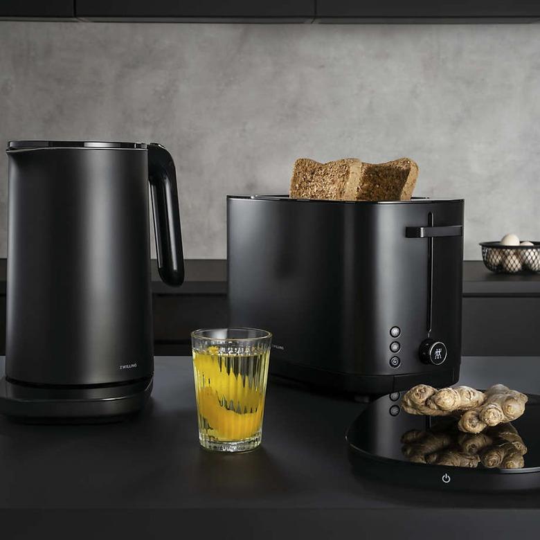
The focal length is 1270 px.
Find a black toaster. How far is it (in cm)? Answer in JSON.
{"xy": [349, 289], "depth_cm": 135.2}
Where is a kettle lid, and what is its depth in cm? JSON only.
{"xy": [68, 145], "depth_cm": 123.4}
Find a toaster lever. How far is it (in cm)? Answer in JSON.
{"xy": [433, 231], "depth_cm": 136.2}
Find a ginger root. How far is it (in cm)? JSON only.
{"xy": [466, 405], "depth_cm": 116.1}
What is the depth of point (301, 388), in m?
1.416
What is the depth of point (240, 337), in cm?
119.9
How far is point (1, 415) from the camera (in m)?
1.277
